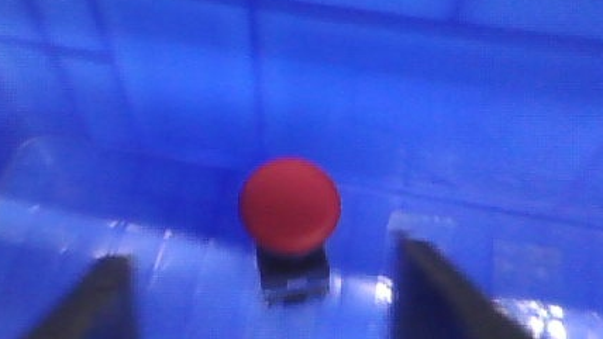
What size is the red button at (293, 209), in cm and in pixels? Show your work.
Physical size ~ 3.5 cm
Opposite edges: (255, 171), (324, 241)
Apparent size = sqrt((324 - 255)**2 + (241 - 171)**2) = 98 px
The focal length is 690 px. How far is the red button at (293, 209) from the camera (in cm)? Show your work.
Distance = focal length * physical size / apparent size = 690 * 3.5 / 98 = 24.6 cm
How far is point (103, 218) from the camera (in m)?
0.32
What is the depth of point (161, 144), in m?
0.33
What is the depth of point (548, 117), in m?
0.25
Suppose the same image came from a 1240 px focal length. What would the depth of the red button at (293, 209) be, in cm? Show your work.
Distance = focal length * physical size / apparent size = 1240 * 3.5 / 98 = 44.3 cm
